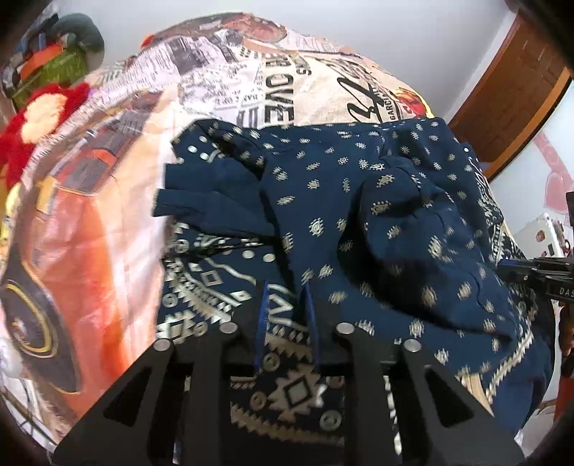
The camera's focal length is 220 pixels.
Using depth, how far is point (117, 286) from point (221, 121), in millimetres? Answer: 203 millimetres.
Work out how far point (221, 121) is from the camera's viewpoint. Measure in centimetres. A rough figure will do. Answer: 22 centimetres.
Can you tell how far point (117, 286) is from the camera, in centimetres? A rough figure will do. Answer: 15 centimetres.
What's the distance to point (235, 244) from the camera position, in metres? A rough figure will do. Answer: 0.17 metres.
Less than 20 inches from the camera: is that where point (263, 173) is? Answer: Yep.
